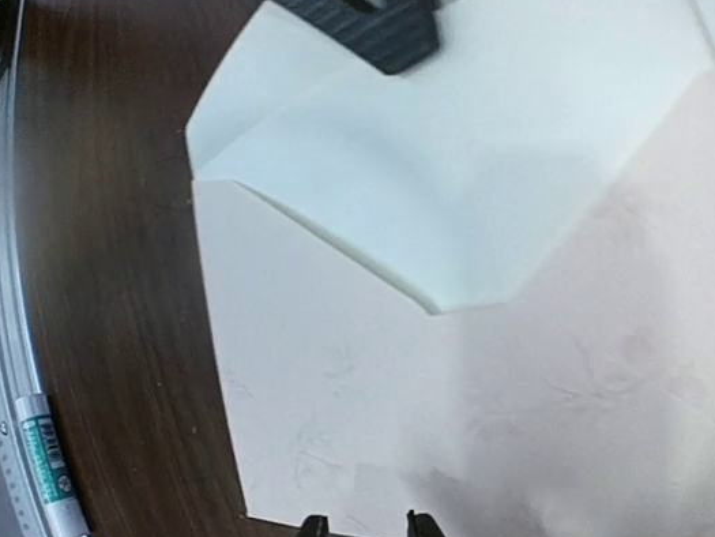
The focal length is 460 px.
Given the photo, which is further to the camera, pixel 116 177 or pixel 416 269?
pixel 116 177

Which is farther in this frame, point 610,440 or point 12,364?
point 12,364

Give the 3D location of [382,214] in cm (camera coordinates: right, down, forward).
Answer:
(0.6, -1.4, 11.7)

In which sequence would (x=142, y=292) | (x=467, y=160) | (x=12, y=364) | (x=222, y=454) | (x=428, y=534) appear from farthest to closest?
(x=12, y=364) → (x=142, y=292) → (x=222, y=454) → (x=467, y=160) → (x=428, y=534)

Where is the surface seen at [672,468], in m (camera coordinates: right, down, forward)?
(0.070, 0.044, 0.079)

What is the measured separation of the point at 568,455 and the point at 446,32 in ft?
0.340

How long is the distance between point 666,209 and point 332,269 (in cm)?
8.5

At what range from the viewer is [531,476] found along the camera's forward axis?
9.5 centimetres

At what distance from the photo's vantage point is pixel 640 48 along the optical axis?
3.32 inches

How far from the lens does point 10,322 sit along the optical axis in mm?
244

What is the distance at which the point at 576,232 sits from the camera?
0.094m

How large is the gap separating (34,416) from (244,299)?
0.167 meters

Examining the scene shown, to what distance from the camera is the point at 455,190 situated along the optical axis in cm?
10.7

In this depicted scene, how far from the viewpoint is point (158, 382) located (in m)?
0.161

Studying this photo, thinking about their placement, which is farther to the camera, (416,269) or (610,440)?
(416,269)

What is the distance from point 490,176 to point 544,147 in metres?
0.014

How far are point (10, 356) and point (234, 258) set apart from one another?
8.85 inches

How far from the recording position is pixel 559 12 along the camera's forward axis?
0.091m

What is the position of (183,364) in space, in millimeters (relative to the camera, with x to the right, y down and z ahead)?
(-62, 34, 153)

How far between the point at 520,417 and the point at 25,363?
0.277m

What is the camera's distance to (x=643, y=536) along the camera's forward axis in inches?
3.16

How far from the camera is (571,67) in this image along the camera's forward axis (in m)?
0.092

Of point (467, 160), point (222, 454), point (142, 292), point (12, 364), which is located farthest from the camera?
point (12, 364)
